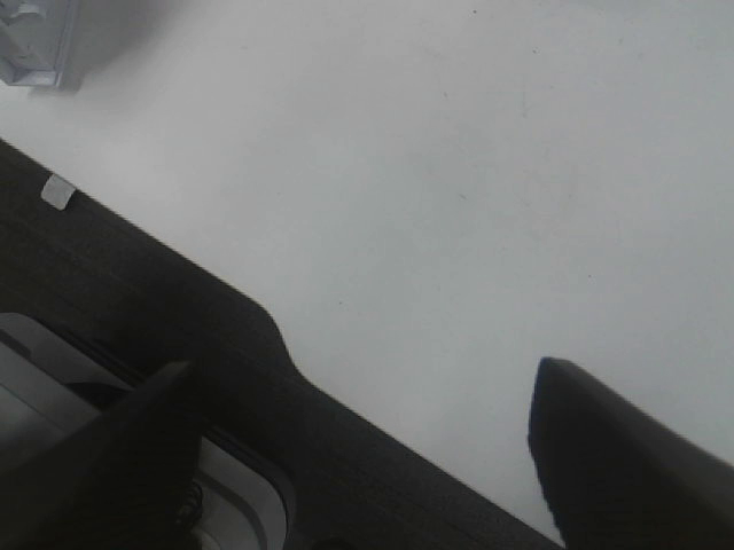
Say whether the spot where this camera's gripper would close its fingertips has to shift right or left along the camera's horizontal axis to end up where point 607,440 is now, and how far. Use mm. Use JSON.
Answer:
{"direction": "right", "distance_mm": 37}

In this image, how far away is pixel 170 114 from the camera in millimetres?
412

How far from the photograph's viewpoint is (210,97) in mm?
415

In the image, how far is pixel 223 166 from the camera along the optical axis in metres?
0.40

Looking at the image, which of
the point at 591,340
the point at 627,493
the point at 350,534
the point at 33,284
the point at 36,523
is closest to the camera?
the point at 36,523

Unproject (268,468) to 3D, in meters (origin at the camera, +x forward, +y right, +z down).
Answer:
(0.981, -0.166, 0.369)

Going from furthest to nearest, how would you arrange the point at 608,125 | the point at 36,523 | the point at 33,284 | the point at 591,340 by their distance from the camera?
1. the point at 33,284
2. the point at 608,125
3. the point at 591,340
4. the point at 36,523

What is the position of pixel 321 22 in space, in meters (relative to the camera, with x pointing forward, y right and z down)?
(0.430, -0.033, -0.172)

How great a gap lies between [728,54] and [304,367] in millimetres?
384

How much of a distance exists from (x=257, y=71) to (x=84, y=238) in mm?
879

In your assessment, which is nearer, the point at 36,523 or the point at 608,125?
the point at 36,523

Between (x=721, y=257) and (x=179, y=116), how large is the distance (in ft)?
1.26

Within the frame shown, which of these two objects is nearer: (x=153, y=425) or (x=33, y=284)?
(x=153, y=425)

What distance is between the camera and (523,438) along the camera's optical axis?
0.35 meters

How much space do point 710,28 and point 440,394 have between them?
34.2cm

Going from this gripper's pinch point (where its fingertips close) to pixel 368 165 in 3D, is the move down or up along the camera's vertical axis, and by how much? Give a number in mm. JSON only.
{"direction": "up", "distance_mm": 92}

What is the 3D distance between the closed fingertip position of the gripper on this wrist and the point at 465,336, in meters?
0.26

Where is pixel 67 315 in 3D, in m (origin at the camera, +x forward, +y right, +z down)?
(1.117, -0.579, 0.123)

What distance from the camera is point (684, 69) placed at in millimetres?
424

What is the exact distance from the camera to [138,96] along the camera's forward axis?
41.6cm

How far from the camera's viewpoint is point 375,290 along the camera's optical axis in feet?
1.24

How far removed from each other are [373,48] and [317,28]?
0.04m

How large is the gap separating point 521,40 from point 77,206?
1014 millimetres

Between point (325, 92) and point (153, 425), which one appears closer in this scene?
point (153, 425)

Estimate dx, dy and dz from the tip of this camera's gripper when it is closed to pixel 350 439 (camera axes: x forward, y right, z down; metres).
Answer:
(0.925, -0.029, 0.310)

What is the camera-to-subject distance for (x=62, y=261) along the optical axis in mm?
1140

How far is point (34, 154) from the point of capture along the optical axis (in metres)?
0.41
